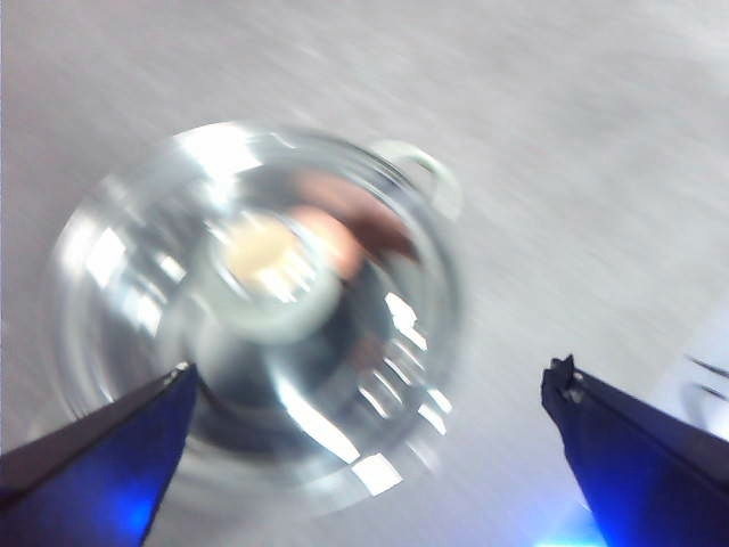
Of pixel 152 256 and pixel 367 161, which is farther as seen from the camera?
pixel 367 161

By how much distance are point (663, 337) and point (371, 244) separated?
0.310 m

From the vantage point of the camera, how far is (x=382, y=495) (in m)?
0.405

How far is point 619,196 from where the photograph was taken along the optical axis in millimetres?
543

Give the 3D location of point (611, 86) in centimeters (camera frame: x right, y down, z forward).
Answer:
(27.5, -21.7, 60.0)

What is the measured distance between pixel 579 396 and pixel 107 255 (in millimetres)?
296

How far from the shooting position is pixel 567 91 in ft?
1.930

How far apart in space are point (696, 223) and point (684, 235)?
22 millimetres

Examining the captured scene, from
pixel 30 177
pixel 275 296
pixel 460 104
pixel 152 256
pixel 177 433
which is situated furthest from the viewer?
pixel 460 104

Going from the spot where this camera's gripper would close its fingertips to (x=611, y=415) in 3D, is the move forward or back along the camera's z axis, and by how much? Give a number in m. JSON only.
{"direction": "back", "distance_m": 0.049}

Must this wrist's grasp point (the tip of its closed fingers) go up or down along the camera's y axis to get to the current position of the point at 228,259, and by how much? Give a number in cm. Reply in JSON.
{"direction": "up", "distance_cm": 3.4}

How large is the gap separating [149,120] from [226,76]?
0.090 meters

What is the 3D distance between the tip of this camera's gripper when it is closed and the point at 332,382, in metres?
0.224

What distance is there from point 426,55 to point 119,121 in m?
0.329

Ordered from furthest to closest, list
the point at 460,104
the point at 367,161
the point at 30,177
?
the point at 460,104 > the point at 30,177 > the point at 367,161

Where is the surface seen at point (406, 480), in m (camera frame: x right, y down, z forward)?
(0.026, 0.164, 0.412)

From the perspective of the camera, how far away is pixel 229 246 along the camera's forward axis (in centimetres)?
26.4

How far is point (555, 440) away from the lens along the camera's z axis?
8.9 cm

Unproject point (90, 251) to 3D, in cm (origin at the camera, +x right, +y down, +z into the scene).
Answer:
(-16.6, -1.3, 30.5)

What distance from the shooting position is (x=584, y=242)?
51.7 cm

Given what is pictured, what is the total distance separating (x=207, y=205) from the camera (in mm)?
350

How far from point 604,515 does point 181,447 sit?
0.066 metres

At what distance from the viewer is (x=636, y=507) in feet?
0.211

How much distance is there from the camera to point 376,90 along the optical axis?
21.75 inches

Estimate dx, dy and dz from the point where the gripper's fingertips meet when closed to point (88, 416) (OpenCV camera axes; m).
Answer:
(-0.045, -0.004, -0.051)

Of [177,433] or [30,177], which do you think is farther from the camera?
[30,177]

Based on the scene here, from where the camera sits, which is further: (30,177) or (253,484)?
(30,177)
